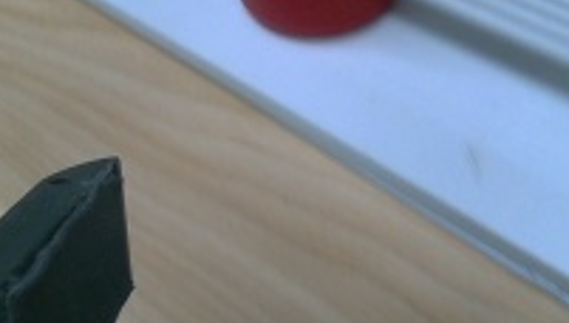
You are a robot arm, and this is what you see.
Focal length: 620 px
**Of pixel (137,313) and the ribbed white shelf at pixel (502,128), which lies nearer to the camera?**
pixel (137,313)

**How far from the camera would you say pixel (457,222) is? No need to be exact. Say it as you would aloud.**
twenty-three centimetres

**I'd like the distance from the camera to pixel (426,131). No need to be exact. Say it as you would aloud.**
twenty-five centimetres

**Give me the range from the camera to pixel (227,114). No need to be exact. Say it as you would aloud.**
twenty-eight centimetres

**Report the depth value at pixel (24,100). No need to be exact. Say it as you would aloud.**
twenty-nine centimetres

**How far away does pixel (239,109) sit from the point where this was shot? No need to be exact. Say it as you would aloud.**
twenty-eight centimetres

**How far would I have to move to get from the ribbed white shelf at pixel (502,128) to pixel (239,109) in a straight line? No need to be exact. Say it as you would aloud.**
eleven centimetres

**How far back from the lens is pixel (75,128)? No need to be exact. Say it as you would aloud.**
twenty-seven centimetres

